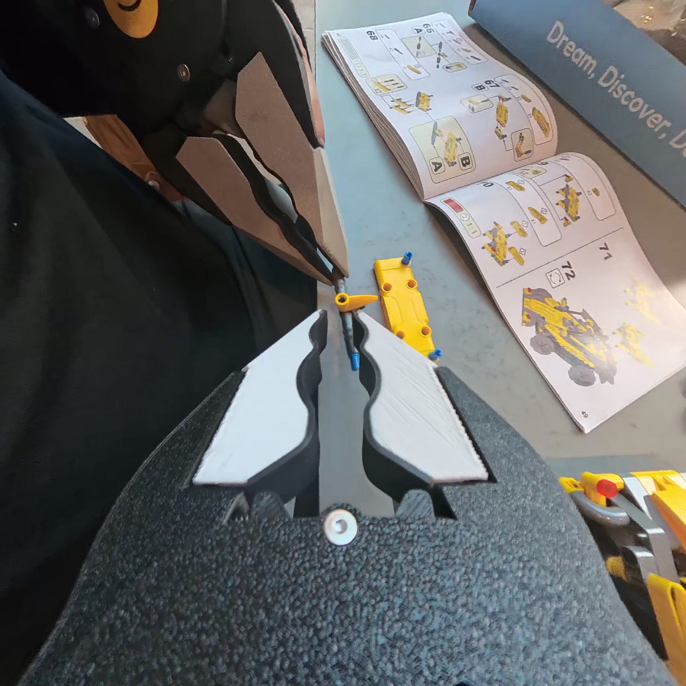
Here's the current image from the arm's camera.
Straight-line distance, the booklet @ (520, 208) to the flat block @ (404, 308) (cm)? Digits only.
11.3
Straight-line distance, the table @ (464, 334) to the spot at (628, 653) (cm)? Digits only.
15.6
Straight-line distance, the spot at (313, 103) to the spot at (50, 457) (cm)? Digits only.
20.7
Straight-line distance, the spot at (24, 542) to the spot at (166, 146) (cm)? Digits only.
18.6
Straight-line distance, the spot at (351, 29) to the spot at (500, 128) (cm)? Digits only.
17.2
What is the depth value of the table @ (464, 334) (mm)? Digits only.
184
